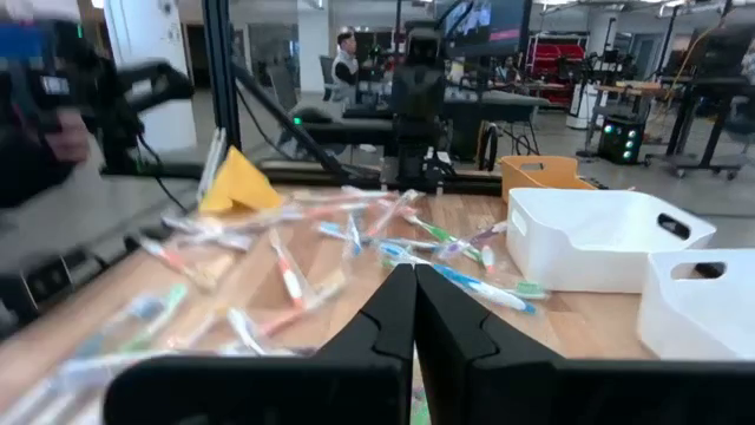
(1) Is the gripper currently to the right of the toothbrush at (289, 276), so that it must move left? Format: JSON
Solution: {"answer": true}
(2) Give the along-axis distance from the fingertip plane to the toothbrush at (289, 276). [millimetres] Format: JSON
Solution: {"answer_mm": 279}
